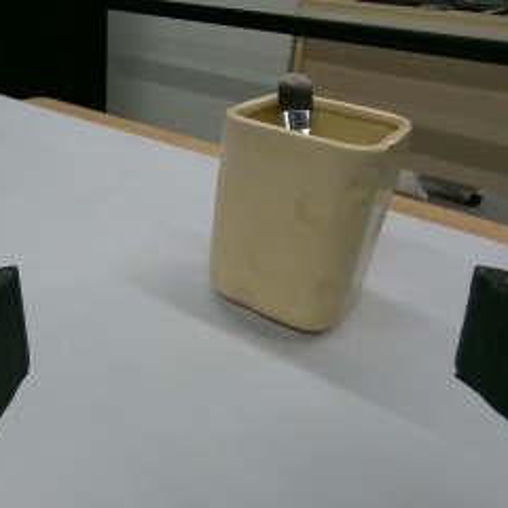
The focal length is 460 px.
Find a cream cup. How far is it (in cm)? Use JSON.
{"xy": [303, 212], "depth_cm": 21.4}
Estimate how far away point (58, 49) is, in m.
1.546
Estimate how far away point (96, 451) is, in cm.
18.1
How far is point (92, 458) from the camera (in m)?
0.178
